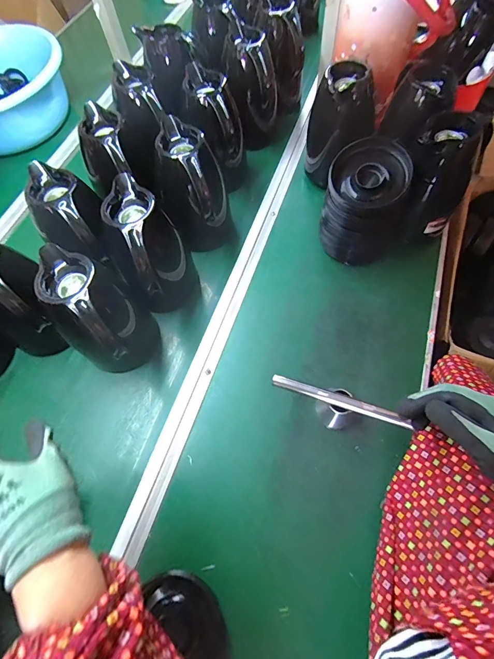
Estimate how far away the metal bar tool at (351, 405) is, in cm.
48.5
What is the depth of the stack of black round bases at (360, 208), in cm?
59.8
